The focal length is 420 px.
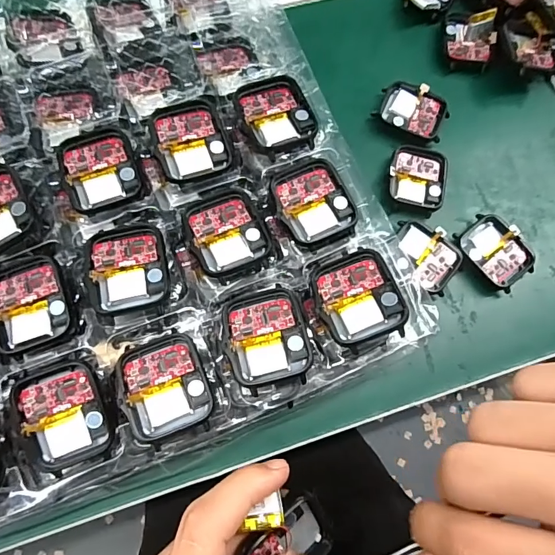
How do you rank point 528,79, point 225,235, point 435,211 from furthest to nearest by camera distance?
1. point 528,79
2. point 435,211
3. point 225,235

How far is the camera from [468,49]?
0.314 meters

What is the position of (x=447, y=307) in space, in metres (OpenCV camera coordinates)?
(0.107, 0.020, 0.266)

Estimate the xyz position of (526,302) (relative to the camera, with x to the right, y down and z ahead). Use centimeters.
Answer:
(15.8, 1.7, 27.0)

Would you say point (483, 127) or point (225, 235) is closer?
point (225, 235)

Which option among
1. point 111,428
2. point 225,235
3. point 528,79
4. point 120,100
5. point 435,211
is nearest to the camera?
point 111,428

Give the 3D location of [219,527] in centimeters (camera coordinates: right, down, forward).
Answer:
(-2.2, 9.3, 14.7)

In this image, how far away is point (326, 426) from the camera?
0.793 ft

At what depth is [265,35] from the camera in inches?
10.12

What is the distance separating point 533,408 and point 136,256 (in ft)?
0.578

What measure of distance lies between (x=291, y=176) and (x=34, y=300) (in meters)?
0.143

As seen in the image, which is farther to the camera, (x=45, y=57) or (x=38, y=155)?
(x=45, y=57)

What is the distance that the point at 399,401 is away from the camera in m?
0.247

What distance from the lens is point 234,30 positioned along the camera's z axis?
258 mm

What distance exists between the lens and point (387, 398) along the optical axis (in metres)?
0.247

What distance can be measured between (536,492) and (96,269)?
19.2 cm

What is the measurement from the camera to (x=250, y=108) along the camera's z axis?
22.8 centimetres

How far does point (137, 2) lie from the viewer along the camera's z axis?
0.261 metres

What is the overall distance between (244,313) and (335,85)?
0.651 ft

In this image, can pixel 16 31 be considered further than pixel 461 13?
No

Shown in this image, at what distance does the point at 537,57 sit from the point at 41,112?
12.72 inches

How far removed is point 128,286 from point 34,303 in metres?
0.048

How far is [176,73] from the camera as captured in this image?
246mm
